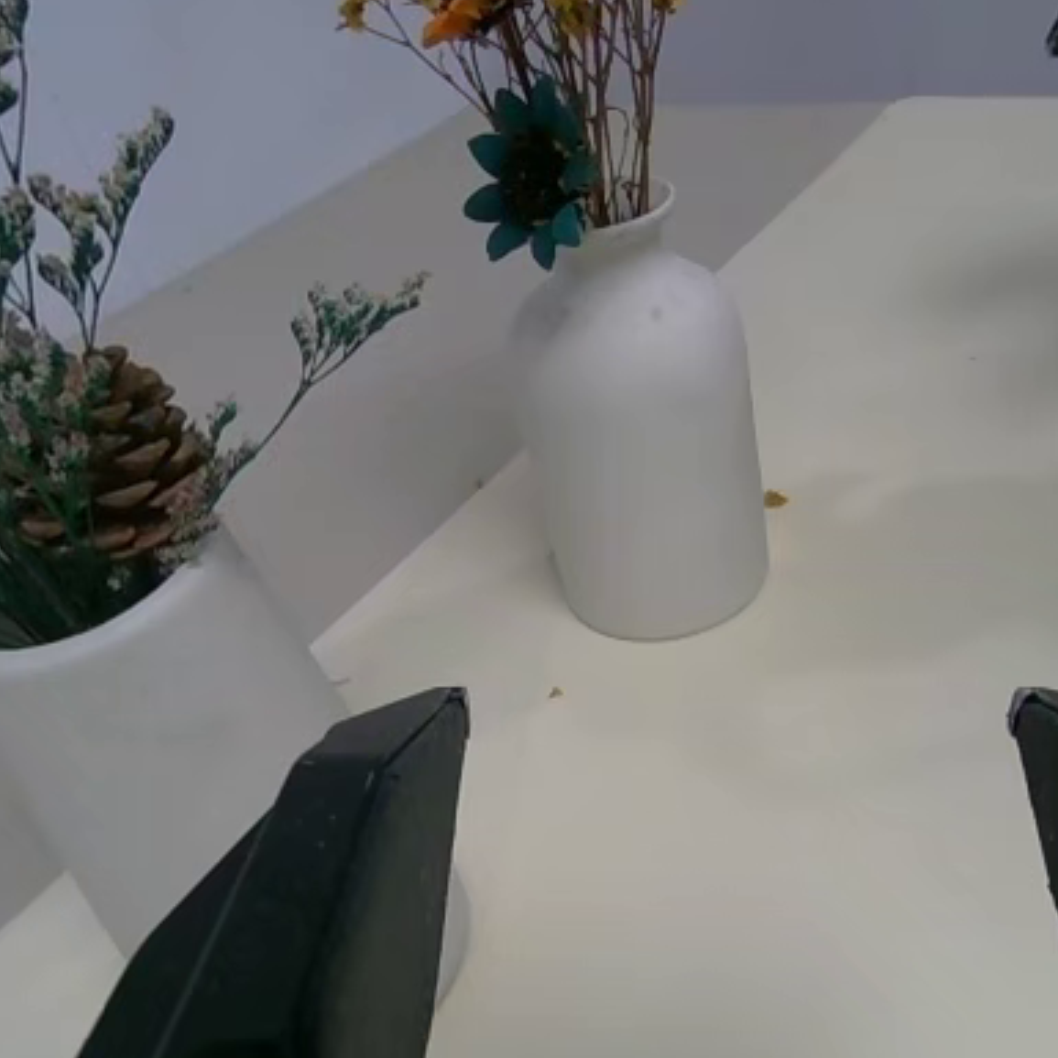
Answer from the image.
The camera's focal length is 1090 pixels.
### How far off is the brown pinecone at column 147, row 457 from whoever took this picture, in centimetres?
18.7 centimetres

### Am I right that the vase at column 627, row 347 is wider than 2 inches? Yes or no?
yes

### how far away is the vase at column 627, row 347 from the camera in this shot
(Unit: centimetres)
30.4 centimetres

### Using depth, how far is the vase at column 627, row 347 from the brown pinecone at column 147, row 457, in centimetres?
15.2 centimetres

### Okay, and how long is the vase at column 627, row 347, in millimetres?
132 millimetres

